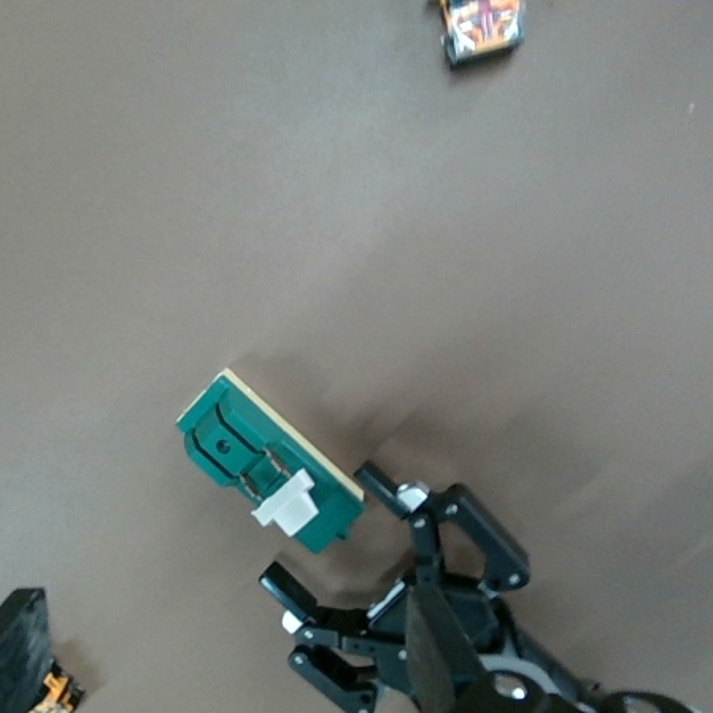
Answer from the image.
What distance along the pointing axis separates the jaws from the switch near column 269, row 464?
approx. 0.198 m
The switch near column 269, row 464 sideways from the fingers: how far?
0.014 m to the right
